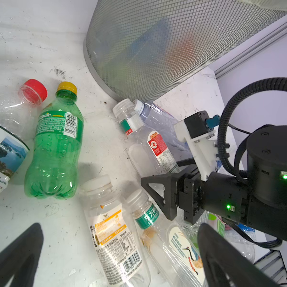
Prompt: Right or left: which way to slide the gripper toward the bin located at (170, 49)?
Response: I'm going with right.

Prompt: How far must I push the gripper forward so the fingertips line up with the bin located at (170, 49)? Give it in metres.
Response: 0.202 m or so.

